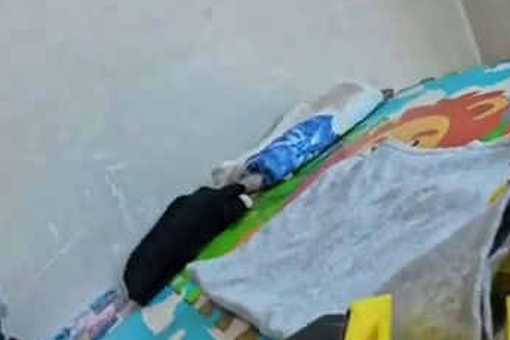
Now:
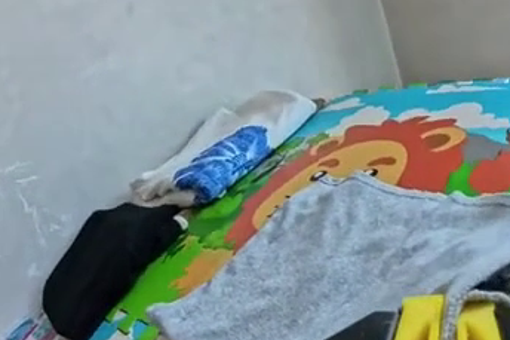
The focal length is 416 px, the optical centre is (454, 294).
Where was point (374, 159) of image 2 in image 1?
[419, 132]
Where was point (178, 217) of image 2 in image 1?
[243, 196]
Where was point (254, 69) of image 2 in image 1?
[333, 67]
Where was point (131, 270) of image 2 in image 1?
[195, 242]
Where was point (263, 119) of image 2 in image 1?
[331, 108]
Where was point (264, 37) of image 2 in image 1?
[341, 38]
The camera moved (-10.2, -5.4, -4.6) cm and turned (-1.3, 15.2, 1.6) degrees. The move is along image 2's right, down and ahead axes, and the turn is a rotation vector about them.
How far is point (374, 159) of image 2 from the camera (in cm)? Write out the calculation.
Same point in image 1: (419, 132)
Lens distortion: too large to triangulate
Depth ≈ 65.9 cm
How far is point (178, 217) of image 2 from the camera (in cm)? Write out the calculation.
Same point in image 1: (243, 196)
Lens distortion: too large to triangulate
Depth ≈ 65.7 cm
